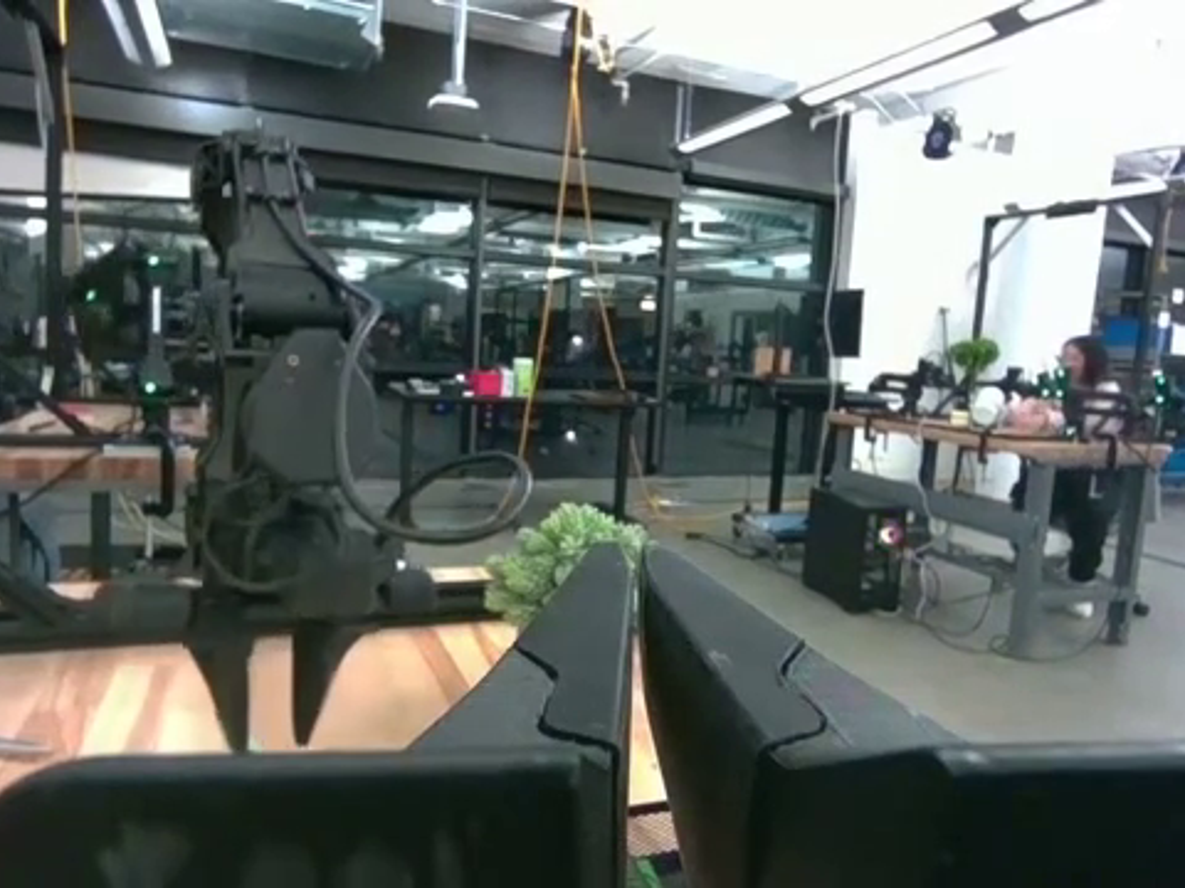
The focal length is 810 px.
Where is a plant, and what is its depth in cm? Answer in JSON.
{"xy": [532, 571], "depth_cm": 59.9}
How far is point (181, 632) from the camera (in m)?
0.41
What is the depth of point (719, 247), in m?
5.48
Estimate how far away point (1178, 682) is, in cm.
289.8
